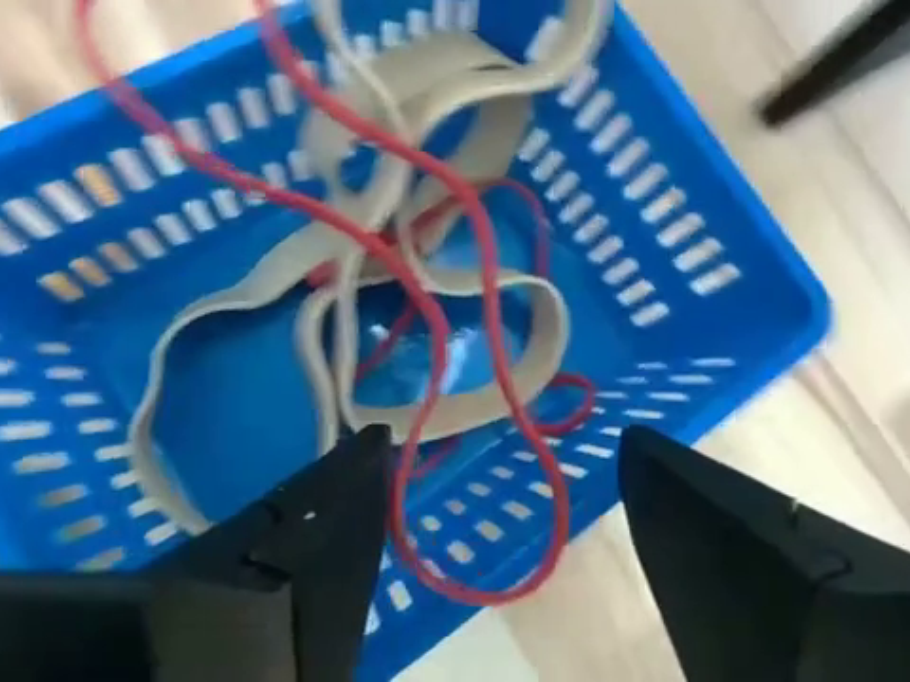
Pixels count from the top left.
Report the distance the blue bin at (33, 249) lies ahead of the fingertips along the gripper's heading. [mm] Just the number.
31
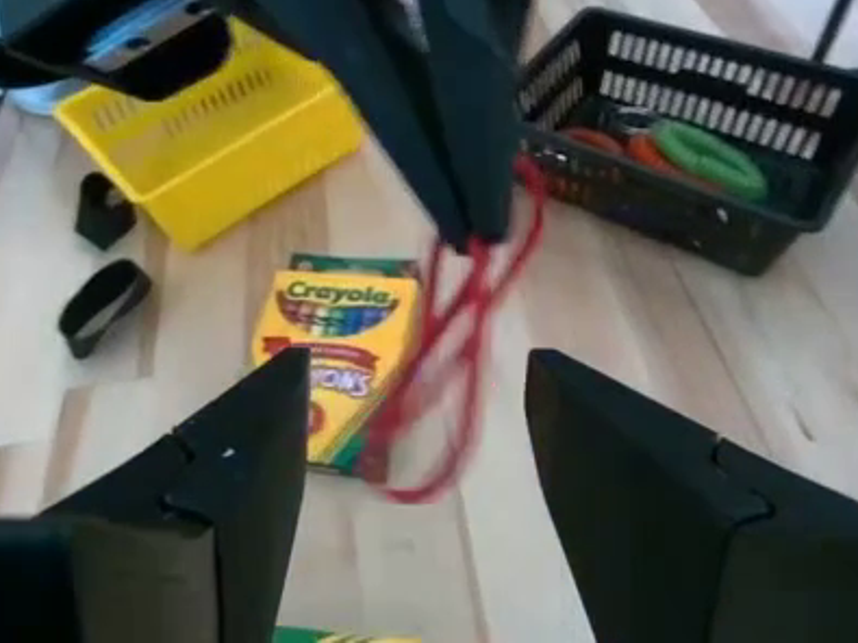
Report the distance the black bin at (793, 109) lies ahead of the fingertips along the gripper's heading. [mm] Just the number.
260
